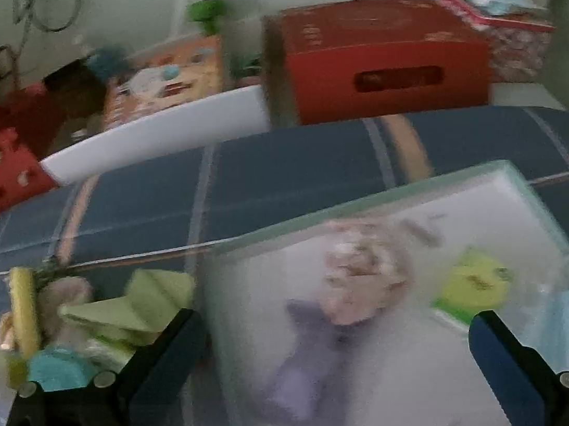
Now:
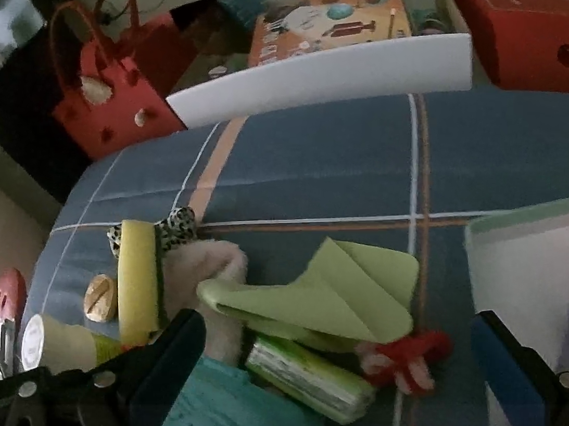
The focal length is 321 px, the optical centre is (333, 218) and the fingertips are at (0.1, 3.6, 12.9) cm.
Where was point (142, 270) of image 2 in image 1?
[26, 303]
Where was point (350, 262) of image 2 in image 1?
[150, 283]
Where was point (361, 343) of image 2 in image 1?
[154, 337]
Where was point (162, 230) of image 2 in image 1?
[40, 273]
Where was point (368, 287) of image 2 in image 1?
[157, 299]
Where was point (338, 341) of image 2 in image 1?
[143, 338]
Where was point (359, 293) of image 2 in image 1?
[150, 303]
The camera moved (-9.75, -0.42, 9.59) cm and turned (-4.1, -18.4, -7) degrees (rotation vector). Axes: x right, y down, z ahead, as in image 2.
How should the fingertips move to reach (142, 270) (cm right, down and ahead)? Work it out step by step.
Match in image 1: (26, 303)
Lens distortion: too large to triangulate
Estimated depth ≈ 17.5 cm
Right of the camera ≈ -12.1 cm
Down from the camera ≈ 3.3 cm
Offset = (right, down, depth) - fingertips = (-12.1, 3.3, 17.5) - (0.1, 3.6, 12.9) = (-12.2, -0.3, 4.6) cm
Is that point where the fingertips would close? no
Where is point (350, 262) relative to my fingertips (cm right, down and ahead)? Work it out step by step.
Match in image 1: (150, 283)
Lens distortion: too large to triangulate
Estimated depth ≈ 21.3 cm
Right of the camera = (x - centre x) * depth / focal length = (350 - 333) * 21.3 / 321 = 1.1 cm
Down from the camera = (y - centre y) * depth / focal length = (262 - 218) * 21.3 / 321 = 2.9 cm
Offset = (right, down, depth) - fingertips = (1.1, 2.9, 21.3) - (0.1, 3.6, 12.9) = (1.0, -0.7, 8.4) cm
Is that point where the fingertips would close? no
